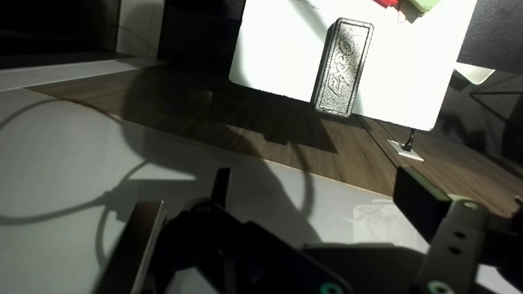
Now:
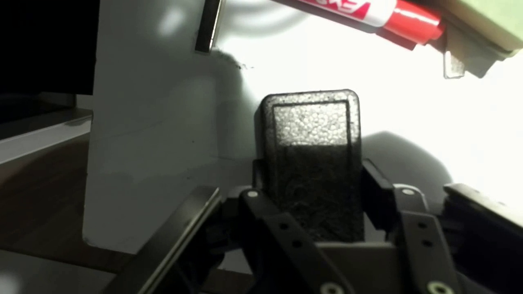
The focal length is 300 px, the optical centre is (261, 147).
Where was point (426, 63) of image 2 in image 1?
[391, 14]
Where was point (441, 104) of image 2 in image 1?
[395, 33]
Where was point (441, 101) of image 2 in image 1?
[395, 31]
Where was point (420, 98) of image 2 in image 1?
[387, 29]
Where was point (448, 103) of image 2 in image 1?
[397, 33]
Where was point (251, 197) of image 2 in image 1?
on the gripper
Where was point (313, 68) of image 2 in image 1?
[345, 12]
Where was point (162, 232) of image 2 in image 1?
on the gripper
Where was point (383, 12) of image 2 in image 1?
out of view
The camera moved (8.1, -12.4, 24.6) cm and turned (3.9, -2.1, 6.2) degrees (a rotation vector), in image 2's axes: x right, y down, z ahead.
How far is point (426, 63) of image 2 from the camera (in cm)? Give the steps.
Match in image 1: (391, 14)
Lens distortion: small
With the camera's turn undone = (391, 14) rotated by (-3.9, 2.1, -6.2) degrees = (386, 22)
Disparity in y = 22 - 63 = -41 px
Pixels from centre = 22 - 147 = -125 px
Depth = (focal length * move down - pixels from centre * move ahead) / disparity = (300 * (-12.4) - (-125) * 24.6) / (-41) = (-3720 - (-3075)) / (-41) = -645 / (-41) = 15.7 cm
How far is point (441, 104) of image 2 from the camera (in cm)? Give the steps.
Match in image 1: (395, 33)
Lens distortion: small
With the camera's turn undone = (395, 33) rotated by (-3.9, 2.1, -6.2) degrees = (393, 40)
Disparity in y = 40 - 104 = -64 px
Pixels from centre = 40 - 147 = -107 px
Depth = (focal length * move down - pixels from centre * move ahead) / disparity = (300 * (-12.4) - (-107) * 24.6) / (-64) = (-3720 - (-2632.2)) / (-64) = -1087.8 / (-64) = 17.0 cm
